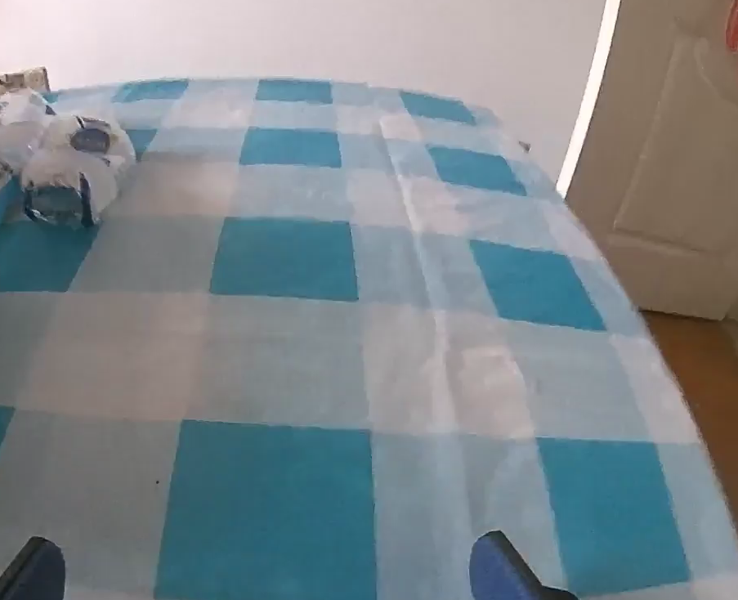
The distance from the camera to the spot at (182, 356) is 6.1 inches.
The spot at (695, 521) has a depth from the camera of 5.6 inches.
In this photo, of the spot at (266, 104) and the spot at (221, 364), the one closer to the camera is the spot at (221, 364).
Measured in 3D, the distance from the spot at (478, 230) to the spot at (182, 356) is 6.2 inches.
